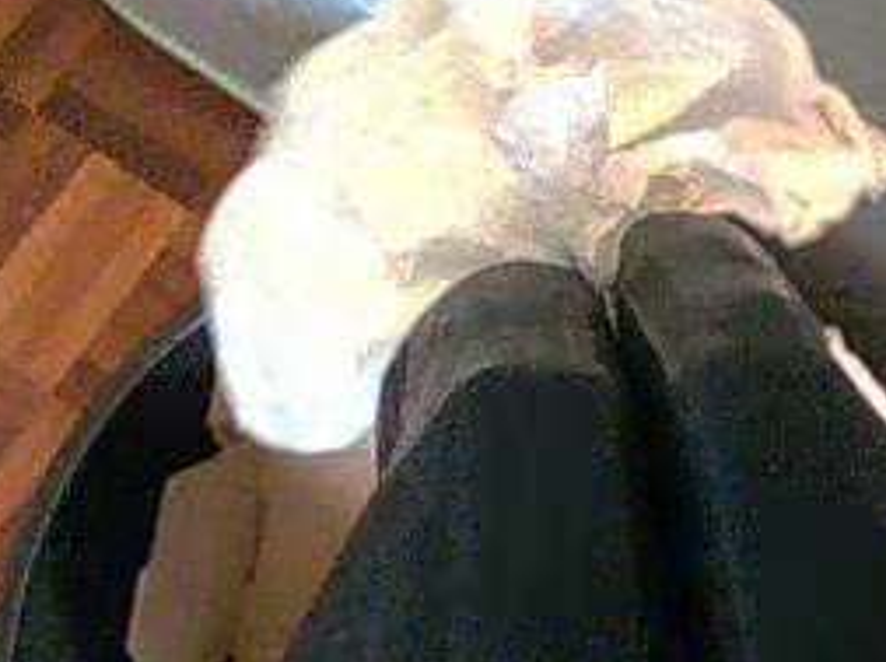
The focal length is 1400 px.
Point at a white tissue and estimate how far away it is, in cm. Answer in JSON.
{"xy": [502, 117], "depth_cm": 10.9}
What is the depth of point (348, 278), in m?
0.110
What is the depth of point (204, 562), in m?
0.479
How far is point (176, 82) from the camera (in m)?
0.801
